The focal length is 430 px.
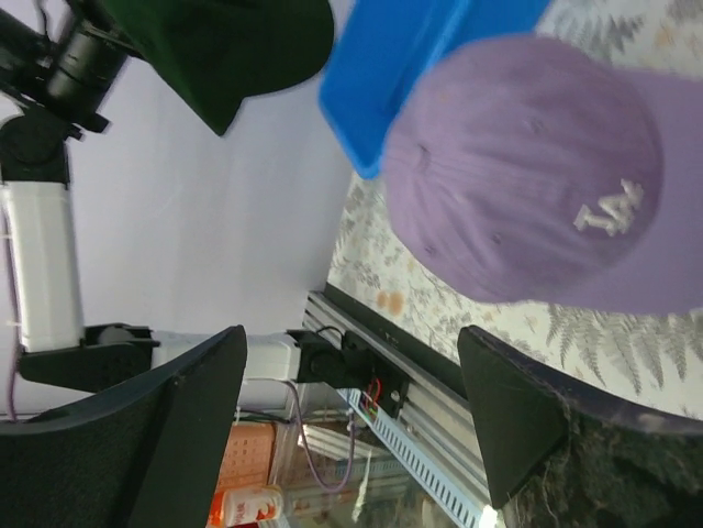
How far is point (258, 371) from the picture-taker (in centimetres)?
58.7

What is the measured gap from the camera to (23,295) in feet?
1.441

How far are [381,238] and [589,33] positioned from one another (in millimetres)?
411

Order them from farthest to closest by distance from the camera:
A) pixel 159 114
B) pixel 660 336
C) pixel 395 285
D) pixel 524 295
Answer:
pixel 159 114 → pixel 395 285 → pixel 660 336 → pixel 524 295

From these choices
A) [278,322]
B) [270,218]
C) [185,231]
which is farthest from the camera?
[278,322]

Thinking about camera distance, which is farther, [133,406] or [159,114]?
[159,114]

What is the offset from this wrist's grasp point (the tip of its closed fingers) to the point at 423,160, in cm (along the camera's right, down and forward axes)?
(4.3, -8.7, 12.0)

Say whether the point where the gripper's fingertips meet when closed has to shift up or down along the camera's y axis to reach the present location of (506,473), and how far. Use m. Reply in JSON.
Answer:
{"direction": "down", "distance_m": 0.029}

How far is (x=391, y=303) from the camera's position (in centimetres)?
69.9

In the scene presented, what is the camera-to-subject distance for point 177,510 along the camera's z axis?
3.48 inches

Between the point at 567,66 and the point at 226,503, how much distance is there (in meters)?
0.957

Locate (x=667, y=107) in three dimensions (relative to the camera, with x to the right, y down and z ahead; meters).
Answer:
(0.189, -0.098, 0.257)

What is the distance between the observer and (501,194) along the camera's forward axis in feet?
0.803

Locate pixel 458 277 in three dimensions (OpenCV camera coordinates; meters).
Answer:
(0.073, 0.006, 0.304)

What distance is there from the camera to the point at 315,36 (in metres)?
0.414

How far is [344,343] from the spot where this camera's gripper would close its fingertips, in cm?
65.3

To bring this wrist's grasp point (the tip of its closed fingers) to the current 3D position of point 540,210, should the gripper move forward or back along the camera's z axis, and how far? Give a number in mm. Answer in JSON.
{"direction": "forward", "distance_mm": 95}

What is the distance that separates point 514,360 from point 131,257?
2.740 ft

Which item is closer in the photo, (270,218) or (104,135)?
(104,135)

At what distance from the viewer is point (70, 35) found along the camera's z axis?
406 mm

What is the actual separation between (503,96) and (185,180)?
27.46 inches

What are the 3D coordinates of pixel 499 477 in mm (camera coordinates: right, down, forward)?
(35, 51, 105)

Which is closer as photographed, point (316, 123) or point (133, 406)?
point (133, 406)

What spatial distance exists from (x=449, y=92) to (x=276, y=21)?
207mm

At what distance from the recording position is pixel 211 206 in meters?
0.838

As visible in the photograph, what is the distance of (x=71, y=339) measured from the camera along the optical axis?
1.527 feet

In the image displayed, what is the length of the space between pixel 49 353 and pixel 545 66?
522mm
